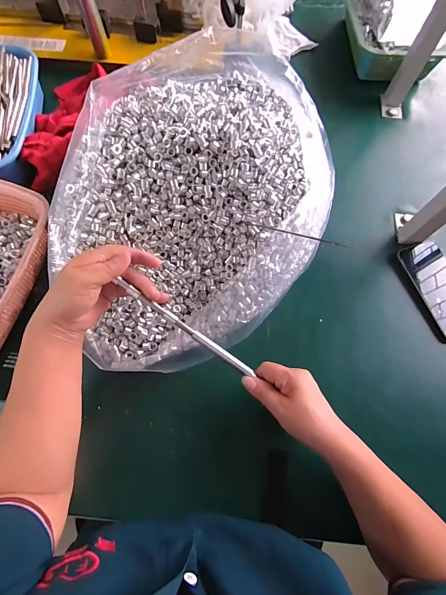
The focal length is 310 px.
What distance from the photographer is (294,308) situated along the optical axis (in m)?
0.488

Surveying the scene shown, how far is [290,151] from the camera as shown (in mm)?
458

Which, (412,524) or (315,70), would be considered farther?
(315,70)

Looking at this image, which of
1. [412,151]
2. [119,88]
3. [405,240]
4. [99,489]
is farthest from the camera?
[412,151]

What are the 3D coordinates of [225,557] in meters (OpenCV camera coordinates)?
(0.002, 0.231, 0.277)

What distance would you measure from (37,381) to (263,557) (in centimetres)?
28.4

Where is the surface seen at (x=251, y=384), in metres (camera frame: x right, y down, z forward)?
(0.035, 0.107, 0.383)

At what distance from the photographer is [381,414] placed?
1.468 feet

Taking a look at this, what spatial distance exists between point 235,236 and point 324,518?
0.375m

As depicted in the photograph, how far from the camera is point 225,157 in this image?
16.93 inches

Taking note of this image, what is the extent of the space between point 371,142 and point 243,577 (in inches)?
27.18

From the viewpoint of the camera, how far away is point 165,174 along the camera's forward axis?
1.435ft

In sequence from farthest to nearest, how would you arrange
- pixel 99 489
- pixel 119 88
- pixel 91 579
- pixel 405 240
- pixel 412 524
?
pixel 405 240 → pixel 119 88 → pixel 99 489 → pixel 412 524 → pixel 91 579

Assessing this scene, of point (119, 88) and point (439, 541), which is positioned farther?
point (119, 88)

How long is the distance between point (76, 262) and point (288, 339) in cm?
30.9

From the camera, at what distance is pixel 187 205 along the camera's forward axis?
1.486ft

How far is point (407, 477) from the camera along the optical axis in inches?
17.42

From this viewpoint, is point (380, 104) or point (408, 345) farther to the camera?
point (380, 104)

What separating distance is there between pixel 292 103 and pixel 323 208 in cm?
20.2

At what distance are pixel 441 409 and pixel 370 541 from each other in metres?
0.222

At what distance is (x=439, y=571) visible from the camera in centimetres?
31.0

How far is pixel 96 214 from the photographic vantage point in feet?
1.418

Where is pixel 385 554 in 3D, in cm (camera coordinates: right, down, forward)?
(17.7, 27.9, 33.8)
